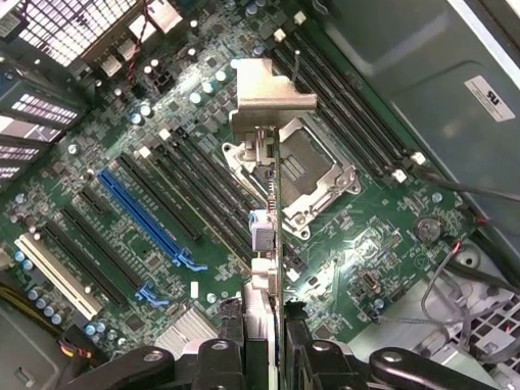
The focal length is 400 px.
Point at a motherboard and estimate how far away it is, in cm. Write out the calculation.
Pixel: (128, 236)
Edge pixels: (90, 338), (359, 75)
Apparent size = √((359 - 90)² + (338 - 75)²) = 376 px
True size ≈ 30.6 cm
Distance from the camera = focal length × true size / apparent size = 400 × 30.6 / 376 = 32.6 cm
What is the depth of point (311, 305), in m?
0.34
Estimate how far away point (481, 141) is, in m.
0.25
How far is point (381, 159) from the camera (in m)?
0.33
